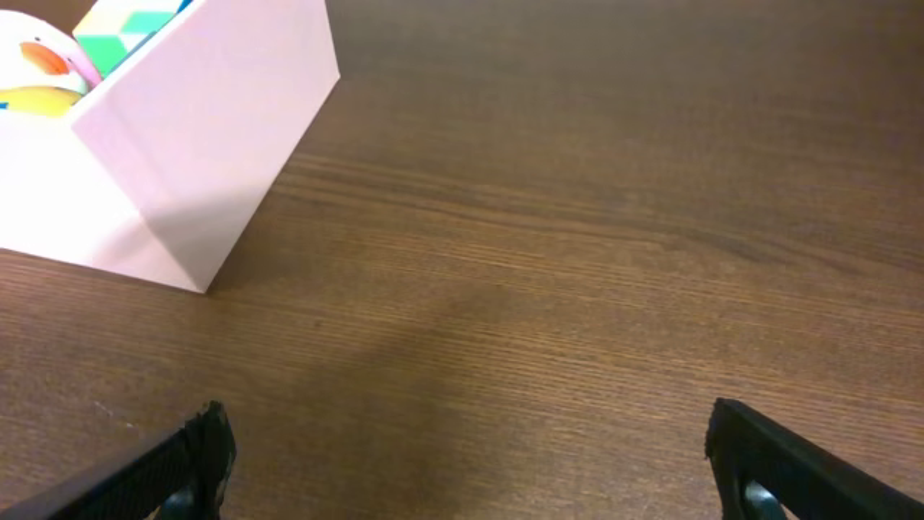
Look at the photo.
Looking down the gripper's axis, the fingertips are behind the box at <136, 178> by 9.6 cm.
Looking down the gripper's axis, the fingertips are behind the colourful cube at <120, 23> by 22.7 cm.
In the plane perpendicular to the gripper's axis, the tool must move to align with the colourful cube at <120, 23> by 19.7 cm left and 8.3 cm up.
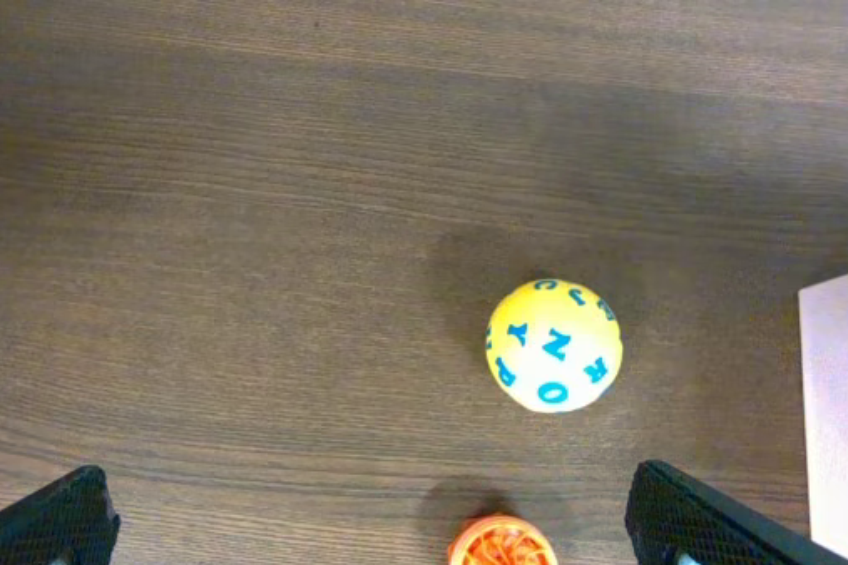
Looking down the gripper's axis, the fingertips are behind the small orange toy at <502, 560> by 10.6 cm.
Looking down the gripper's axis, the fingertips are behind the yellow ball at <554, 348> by 14.0 cm.
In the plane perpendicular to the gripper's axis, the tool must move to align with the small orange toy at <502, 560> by 6.1 cm right and 15.2 cm down.
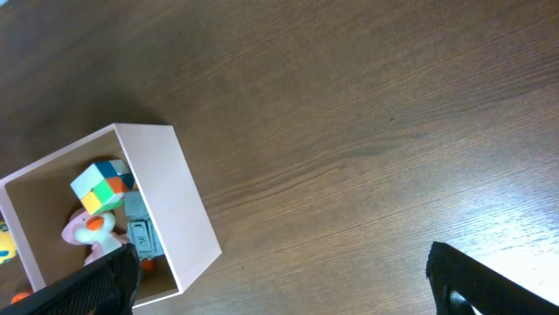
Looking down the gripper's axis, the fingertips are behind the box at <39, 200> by 23.4 cm.
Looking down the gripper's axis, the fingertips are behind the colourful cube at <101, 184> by 23.5 cm.
